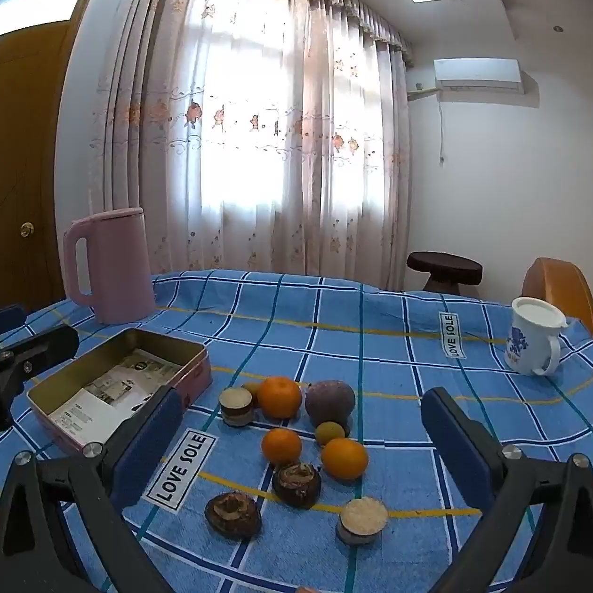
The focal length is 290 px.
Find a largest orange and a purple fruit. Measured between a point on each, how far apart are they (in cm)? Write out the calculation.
Largest orange: pixel (280, 396), depth: about 28.2 cm
Purple fruit: pixel (330, 400), depth: about 26.6 cm
Difference in the image plane: about 4.9 cm
Depth difference = 28.2 - 26.6 = 1.6 cm
Total distance = sqrt(difference in the image plane^2 + depth difference^2) = sqrt(4.9^2 + 1.6^2) = 5.2 cm
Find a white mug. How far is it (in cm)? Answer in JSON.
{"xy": [531, 351], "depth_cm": 32.3}
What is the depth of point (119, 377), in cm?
32.8
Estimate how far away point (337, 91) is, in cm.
150.5
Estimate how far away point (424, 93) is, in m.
1.978
